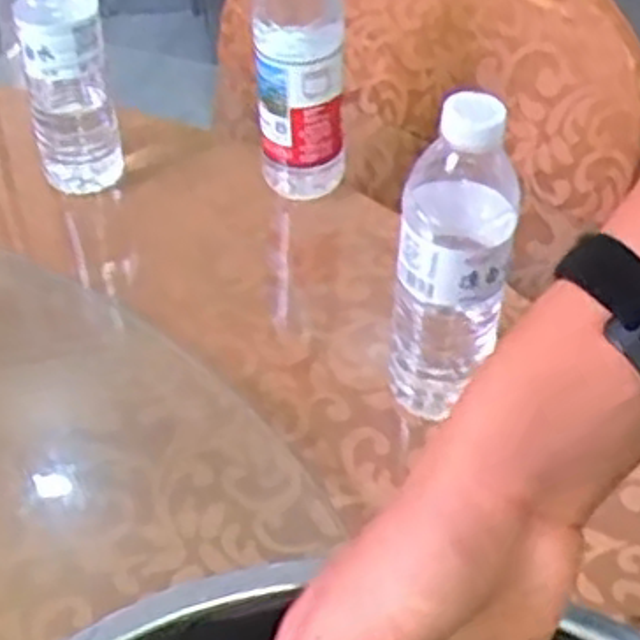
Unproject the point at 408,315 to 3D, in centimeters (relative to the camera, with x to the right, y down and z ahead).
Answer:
(5.3, -0.3, 60.4)

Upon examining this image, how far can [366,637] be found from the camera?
307 mm

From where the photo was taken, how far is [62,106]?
0.776m

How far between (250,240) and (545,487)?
48.9 centimetres

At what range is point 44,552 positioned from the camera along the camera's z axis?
0.577 m

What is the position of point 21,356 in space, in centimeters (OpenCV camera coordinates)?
(-19.7, 2.4, 67.6)

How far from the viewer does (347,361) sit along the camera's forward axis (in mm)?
683

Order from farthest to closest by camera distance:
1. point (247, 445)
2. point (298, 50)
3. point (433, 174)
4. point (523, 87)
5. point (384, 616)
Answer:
point (523, 87) > point (298, 50) > point (247, 445) > point (433, 174) > point (384, 616)

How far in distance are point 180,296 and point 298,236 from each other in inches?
4.00

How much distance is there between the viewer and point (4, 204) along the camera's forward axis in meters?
0.839

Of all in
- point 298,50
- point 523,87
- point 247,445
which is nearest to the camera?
point 247,445

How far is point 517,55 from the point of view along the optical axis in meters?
0.771

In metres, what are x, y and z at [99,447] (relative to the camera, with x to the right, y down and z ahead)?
(-0.135, 0.078, 0.627)

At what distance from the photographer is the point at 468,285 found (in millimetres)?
555

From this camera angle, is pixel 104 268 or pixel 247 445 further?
pixel 104 268

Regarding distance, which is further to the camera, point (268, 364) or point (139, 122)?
point (139, 122)

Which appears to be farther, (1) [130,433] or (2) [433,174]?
(1) [130,433]

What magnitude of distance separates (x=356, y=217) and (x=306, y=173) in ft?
0.166

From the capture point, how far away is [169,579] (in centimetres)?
55.8

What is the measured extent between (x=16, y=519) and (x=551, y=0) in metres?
0.516

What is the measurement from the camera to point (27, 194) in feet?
2.765

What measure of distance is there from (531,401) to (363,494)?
0.297m

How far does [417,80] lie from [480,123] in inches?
12.67
